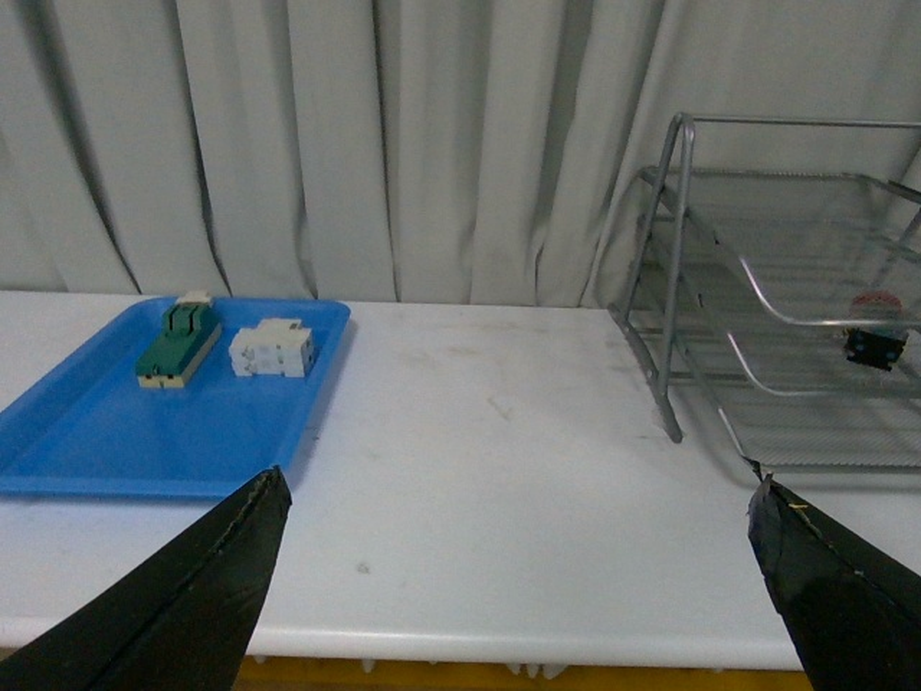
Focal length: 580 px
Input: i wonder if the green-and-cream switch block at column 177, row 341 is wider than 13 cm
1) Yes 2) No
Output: 2
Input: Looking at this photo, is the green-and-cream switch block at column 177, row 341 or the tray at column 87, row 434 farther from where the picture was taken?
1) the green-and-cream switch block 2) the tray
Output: 1
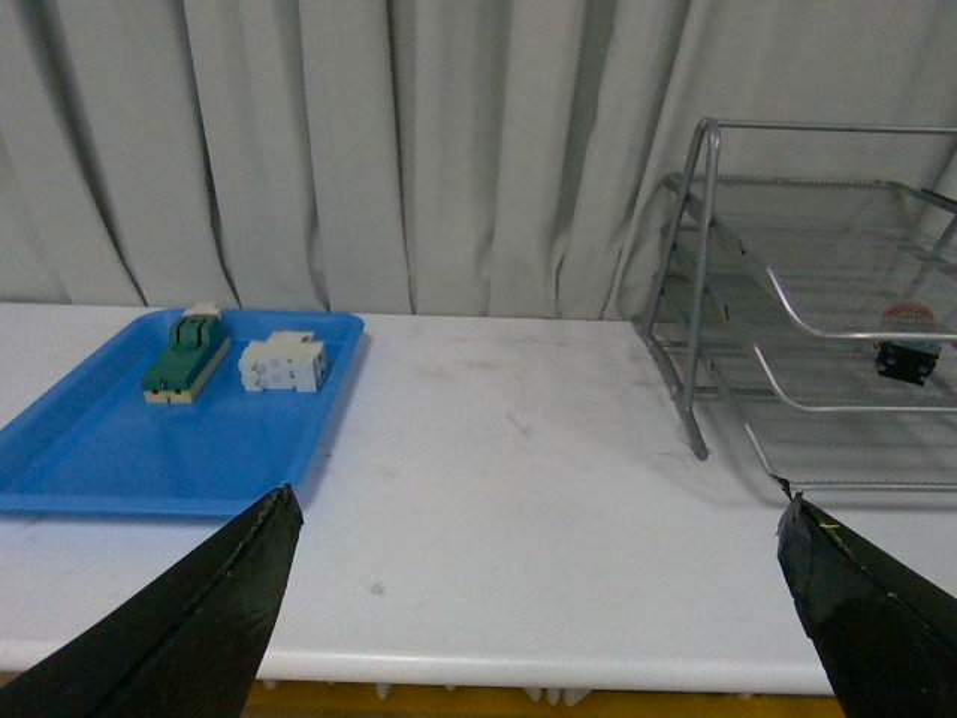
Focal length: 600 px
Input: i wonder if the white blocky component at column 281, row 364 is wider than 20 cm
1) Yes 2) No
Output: 2
